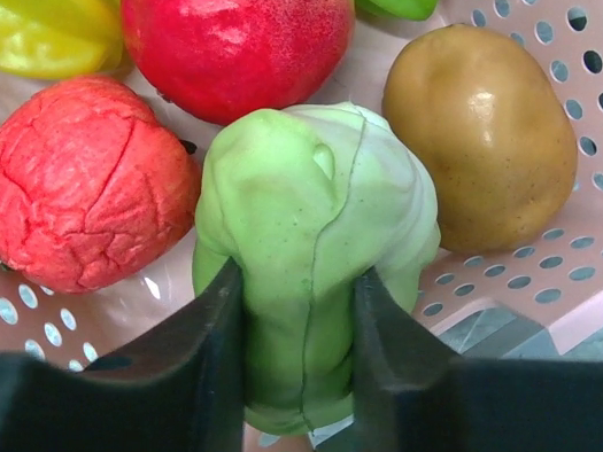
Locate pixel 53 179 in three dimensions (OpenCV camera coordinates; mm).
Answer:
(-67, -13, 137)

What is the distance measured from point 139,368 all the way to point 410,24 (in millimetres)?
185

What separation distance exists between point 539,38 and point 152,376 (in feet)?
0.550

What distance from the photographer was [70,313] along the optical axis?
0.617 feet

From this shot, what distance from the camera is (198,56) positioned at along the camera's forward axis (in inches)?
5.50

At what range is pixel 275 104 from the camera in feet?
0.494

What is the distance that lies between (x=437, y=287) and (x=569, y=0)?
0.111m

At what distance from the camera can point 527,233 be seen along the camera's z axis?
0.590 ft

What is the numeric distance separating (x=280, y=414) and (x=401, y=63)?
0.389 ft

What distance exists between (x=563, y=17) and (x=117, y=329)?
19.8 centimetres

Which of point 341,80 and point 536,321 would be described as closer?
point 536,321

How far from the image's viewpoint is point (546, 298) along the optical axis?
0.161 metres

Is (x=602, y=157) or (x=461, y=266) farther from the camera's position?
(x=461, y=266)

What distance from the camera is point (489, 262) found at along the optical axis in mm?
197

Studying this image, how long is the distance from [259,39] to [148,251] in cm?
7.3

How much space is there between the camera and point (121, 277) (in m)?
0.158

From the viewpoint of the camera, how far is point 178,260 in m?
0.205

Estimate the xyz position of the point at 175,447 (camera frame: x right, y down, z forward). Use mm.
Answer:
(-16, 28, 65)

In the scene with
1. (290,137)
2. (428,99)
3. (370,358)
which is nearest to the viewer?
(370,358)

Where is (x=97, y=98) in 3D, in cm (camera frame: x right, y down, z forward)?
(-5.8, -3.7, 14.4)

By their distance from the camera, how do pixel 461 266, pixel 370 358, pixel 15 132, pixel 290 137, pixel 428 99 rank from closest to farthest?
pixel 370 358 < pixel 290 137 < pixel 15 132 < pixel 428 99 < pixel 461 266

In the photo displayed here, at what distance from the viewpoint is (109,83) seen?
0.494ft

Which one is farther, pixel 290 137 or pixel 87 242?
pixel 87 242
